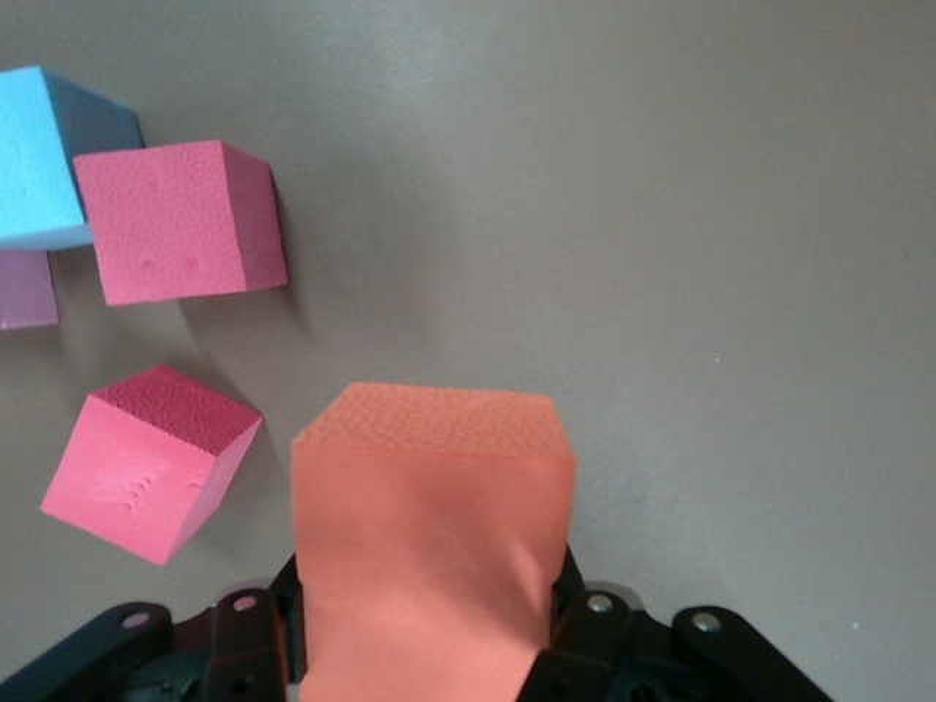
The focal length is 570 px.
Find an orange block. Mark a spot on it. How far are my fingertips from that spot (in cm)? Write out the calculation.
Where the fingertips would meet: at (437, 571), depth ≈ 16.4 cm
Orange block: at (433, 490), depth ≈ 11.3 cm
Ahead = object depth - fingertip depth = 11.3 - 16.4 = -5.1 cm
Right of the fingertips ≈ 0.3 cm
Down from the fingertips ≈ -3.6 cm
Distance = sqrt(ahead^2 + right^2 + down^2) = sqrt((-5.1)^2 + 0.3^2 + (-3.6)^2) = 6.2 cm
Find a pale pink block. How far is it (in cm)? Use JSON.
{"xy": [27, 296], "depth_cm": 27.3}
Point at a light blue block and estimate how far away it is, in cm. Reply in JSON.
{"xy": [53, 120], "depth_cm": 21.8}
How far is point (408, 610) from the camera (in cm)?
11.9
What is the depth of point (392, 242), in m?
0.288
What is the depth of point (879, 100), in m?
0.276
